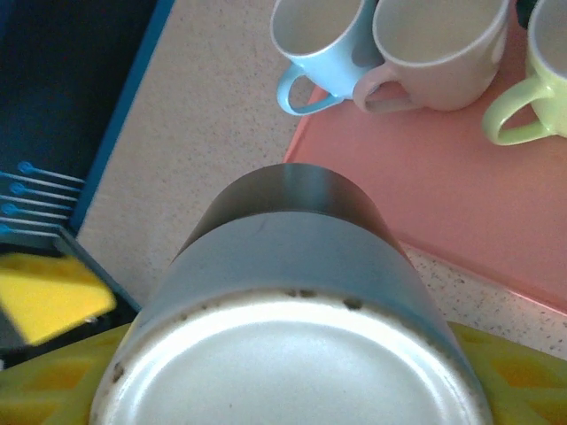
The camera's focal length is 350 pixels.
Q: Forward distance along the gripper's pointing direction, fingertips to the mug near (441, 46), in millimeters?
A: Around 185 millimeters to go.
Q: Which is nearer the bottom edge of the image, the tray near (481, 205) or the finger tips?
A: The finger tips are closer to the bottom edge than the tray near (481, 205).
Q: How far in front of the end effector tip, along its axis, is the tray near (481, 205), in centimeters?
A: 18.3 centimeters in the pointing direction.
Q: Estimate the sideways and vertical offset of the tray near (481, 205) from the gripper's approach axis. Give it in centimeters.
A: The gripper should go 15.5 centimeters to the right and 4.2 centimeters down.
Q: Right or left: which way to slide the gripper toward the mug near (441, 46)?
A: Right, that's it.
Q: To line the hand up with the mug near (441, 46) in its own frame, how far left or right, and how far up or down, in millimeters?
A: The sideways and vertical offset from the gripper's axis to the mug near (441, 46) is 101 millimeters to the right and 72 millimeters up.
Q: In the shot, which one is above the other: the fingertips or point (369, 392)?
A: In the shot, the fingertips are above point (369, 392).
